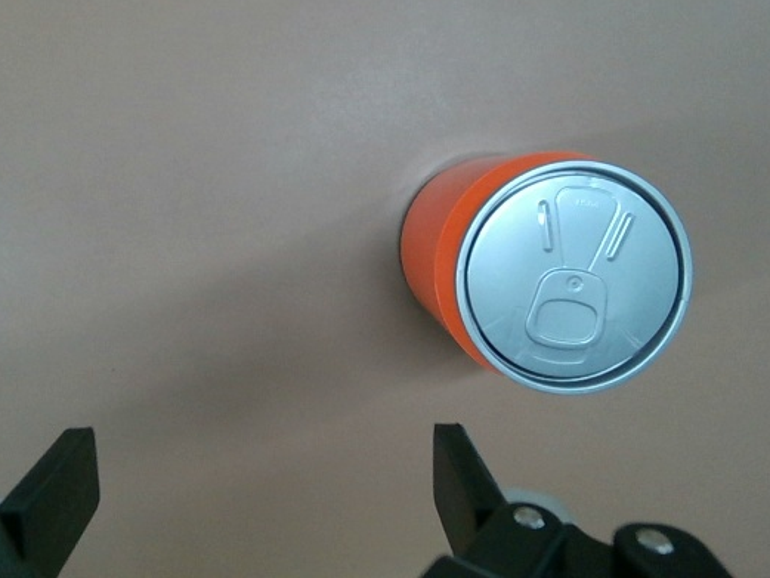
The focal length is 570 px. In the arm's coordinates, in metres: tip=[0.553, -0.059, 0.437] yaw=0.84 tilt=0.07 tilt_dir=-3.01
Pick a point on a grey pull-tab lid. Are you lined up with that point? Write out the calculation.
Grey pull-tab lid: at (574, 274)
Where the gripper would land: (311, 251)
Gap right in the image ≈ 0.189 m
Gap up in the image ≈ 0.007 m (measured parallel to the ground, though from here the point appears below the landing spot)
Image right, in the arm's axes = (cos(yaw), sin(yaw)) = (cos(0.84), sin(0.84)) = (0.667, 0.745)
Image up, in the arm's axes = (-sin(yaw), cos(yaw)) = (-0.745, 0.667)
Move = gap right × image right + gap up × image up = 0.189 × (0.667, 0.745) + 0.007 × (-0.745, 0.667) = (0.121, 0.145) m
Target = tip + move = (0.553, -0.059) + (0.121, 0.145) = (0.674, 0.086) m
Distance to move = √(0.121² + 0.145²) = 0.189 m
Lined up (within 0.02 m)? 0.189 ≥ 0.02, so no
